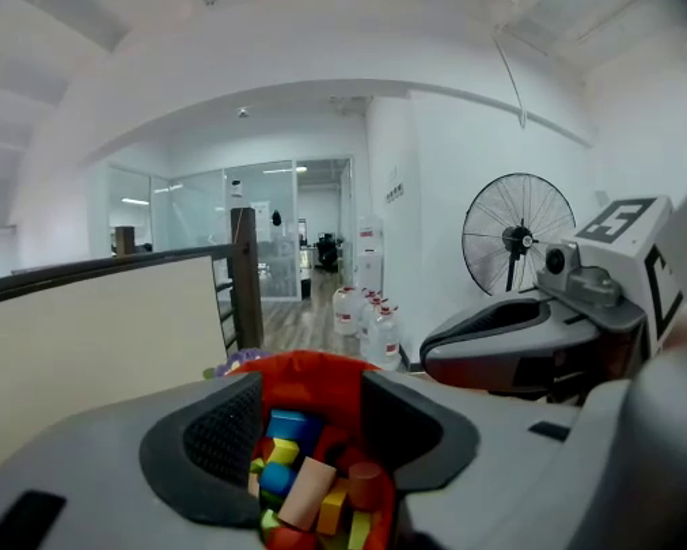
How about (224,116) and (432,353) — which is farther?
(224,116)

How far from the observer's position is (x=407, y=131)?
1.369 metres

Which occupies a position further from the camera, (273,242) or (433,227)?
(273,242)

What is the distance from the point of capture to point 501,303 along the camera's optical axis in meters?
0.132

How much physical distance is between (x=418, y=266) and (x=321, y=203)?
2.796 m

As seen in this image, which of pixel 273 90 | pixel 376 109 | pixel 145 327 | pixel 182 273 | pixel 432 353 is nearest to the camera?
pixel 432 353

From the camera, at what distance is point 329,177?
3573 mm

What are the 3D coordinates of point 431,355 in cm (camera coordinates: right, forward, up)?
(5.4, 11.9, -4.9)

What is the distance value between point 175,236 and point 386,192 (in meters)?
3.723

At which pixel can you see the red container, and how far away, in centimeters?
(336, 379), 18.6 centimeters

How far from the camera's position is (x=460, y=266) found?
1.384 meters

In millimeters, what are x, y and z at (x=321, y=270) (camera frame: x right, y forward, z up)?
(-451, 4144, 83)

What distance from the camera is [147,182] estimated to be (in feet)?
8.050

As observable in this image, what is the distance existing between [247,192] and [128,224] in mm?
2109

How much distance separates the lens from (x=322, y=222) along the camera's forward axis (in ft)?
12.481

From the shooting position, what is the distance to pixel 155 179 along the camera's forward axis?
2574 millimetres

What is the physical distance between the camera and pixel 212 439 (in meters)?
0.058

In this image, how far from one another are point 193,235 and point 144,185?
1304 mm
